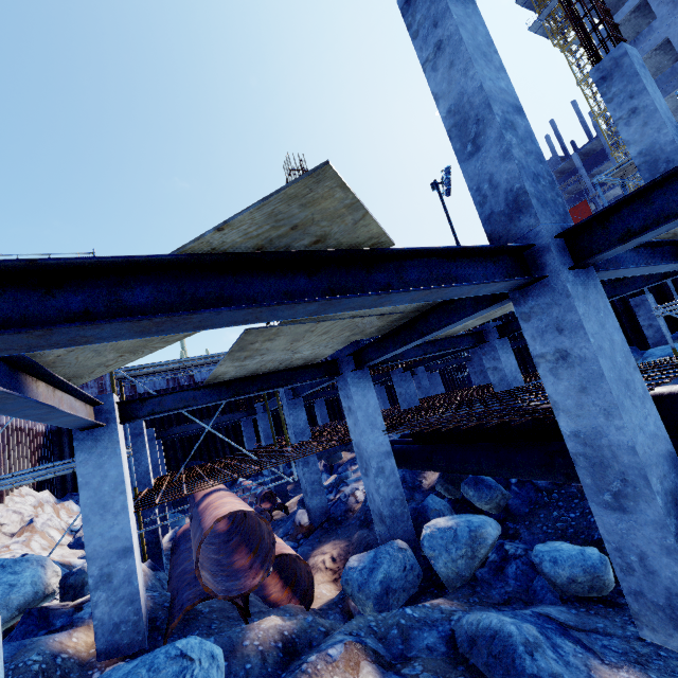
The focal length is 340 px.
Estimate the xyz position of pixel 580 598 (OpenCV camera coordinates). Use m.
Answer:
(3.41, 3.67, 4.80)

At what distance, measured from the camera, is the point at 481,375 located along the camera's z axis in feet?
54.9

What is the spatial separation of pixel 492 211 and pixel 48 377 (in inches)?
202

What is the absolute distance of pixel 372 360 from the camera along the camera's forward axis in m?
6.84

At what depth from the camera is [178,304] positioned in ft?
6.68

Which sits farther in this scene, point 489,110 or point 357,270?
point 489,110

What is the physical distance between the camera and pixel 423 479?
11422mm

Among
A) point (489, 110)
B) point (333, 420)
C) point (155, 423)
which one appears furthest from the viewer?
point (333, 420)

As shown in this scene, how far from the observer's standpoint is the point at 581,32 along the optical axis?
7328 millimetres

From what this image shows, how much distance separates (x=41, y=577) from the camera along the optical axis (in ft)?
19.7

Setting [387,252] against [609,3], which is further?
[609,3]

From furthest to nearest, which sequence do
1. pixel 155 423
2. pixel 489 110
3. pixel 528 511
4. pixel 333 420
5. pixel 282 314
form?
pixel 333 420 → pixel 155 423 → pixel 528 511 → pixel 489 110 → pixel 282 314

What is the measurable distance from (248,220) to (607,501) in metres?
4.05

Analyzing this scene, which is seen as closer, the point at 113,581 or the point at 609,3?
the point at 113,581

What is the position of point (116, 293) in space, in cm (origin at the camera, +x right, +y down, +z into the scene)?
(-126, -25, 192)

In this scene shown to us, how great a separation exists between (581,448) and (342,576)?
5.34m

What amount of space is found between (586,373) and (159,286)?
3.73 metres

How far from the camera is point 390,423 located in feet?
29.3

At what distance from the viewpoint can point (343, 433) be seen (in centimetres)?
1019

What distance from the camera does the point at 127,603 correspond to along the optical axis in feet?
16.7

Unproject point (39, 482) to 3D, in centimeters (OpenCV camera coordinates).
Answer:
(-1589, 762, 1800)

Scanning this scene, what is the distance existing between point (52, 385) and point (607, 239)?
594 cm

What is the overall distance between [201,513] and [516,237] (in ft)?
24.2
